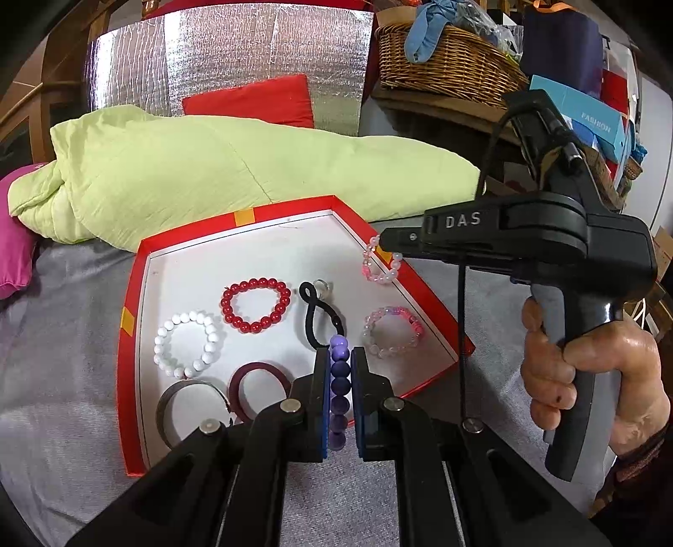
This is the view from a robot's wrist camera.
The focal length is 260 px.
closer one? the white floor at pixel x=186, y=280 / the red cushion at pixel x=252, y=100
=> white floor
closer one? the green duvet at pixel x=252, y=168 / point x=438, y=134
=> green duvet at pixel x=252, y=168
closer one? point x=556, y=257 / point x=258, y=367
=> point x=556, y=257
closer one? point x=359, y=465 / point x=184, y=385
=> point x=359, y=465
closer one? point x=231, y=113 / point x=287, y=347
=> point x=287, y=347
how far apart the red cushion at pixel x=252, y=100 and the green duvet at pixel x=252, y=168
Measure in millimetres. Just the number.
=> 551
